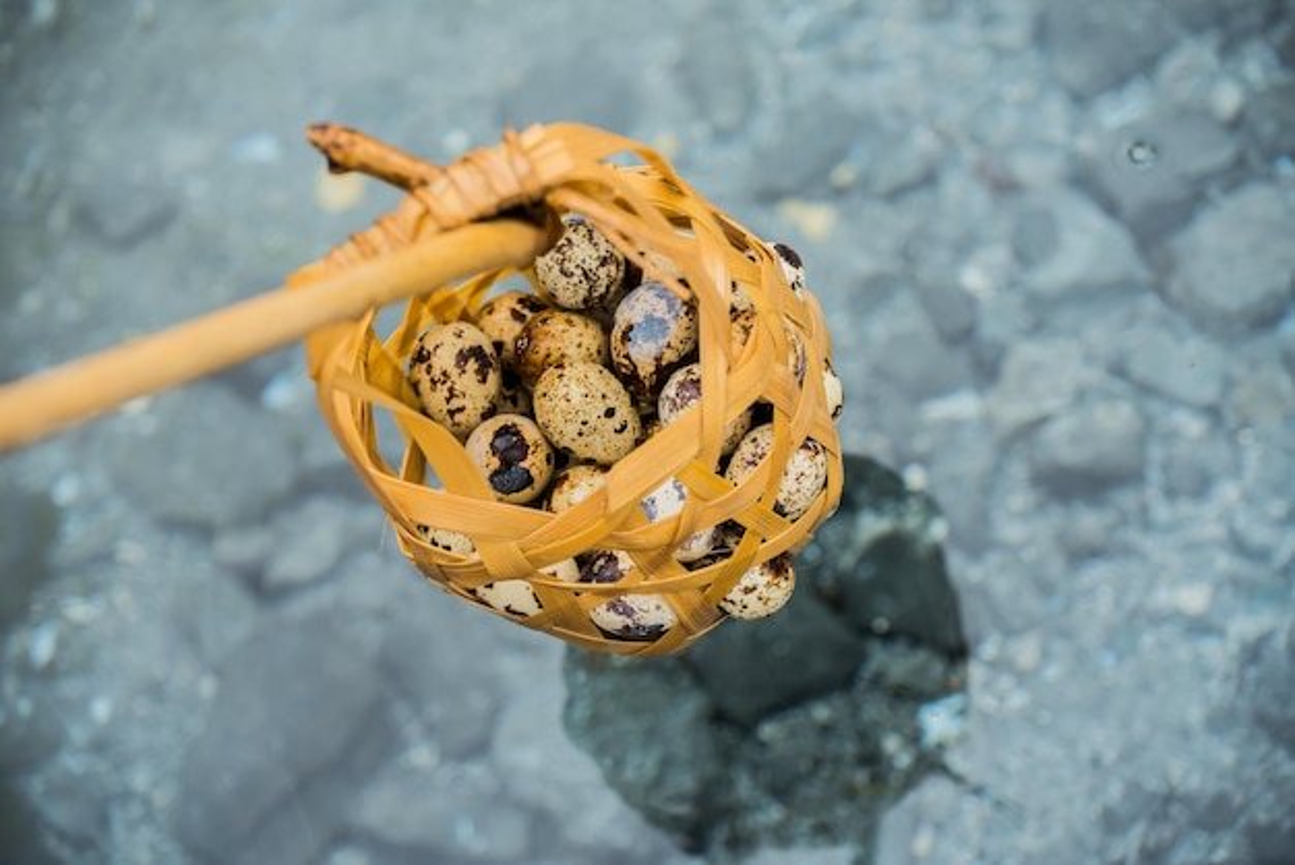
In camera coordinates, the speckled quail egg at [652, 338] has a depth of 0.55 metres.
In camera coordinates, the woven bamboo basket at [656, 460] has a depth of 0.49 metres.
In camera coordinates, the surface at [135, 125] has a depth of 0.79 metres.
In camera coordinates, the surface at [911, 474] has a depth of 0.70 metres.
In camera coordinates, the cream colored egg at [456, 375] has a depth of 0.55 metres.
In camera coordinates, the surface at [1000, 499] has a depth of 0.69 metres.
